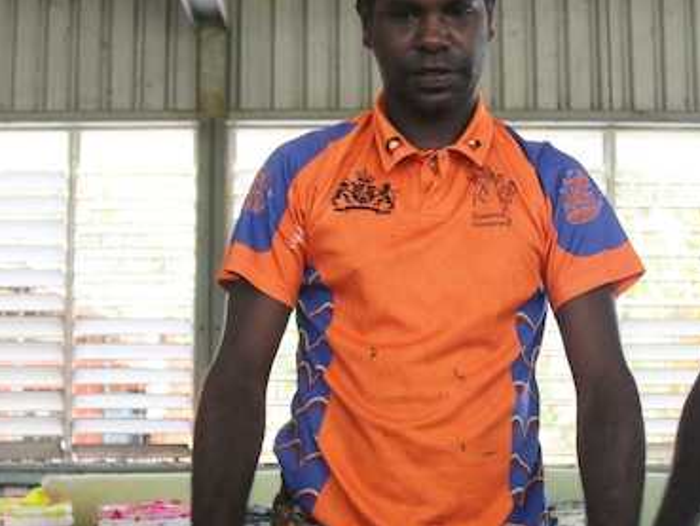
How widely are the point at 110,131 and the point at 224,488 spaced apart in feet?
14.8

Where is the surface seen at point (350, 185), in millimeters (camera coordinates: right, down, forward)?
(0, -108, 1551)

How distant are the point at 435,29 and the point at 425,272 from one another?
345mm

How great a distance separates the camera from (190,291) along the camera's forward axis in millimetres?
5582

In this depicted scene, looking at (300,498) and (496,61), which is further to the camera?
(496,61)

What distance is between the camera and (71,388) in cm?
552

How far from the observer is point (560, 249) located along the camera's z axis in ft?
4.96

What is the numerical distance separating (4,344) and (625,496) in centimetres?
466

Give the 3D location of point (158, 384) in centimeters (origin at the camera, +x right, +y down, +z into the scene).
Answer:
(-98, 62, 553)

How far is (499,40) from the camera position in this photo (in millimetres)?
5818

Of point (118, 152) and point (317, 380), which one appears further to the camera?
point (118, 152)

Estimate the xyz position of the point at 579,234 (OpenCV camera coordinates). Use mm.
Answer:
(315, -38, 1508)

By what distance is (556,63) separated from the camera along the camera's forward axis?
5.81 meters

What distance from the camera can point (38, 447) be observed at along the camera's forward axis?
17.9 ft

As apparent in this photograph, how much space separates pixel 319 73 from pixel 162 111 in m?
0.84

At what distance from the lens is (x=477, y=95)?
5.39 ft

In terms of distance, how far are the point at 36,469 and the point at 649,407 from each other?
3109mm

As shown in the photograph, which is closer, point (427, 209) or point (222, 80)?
point (427, 209)

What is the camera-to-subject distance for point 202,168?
5623 mm

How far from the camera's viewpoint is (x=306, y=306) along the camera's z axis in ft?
5.08

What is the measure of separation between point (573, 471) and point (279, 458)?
2.15 metres
